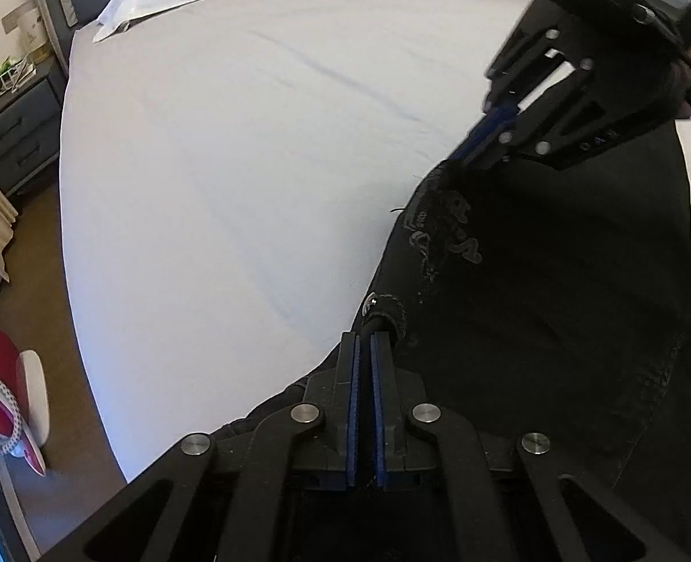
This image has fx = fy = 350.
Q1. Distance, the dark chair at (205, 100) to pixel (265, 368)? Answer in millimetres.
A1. not in the image

Q2. Is there a bed in this image?
A2. yes

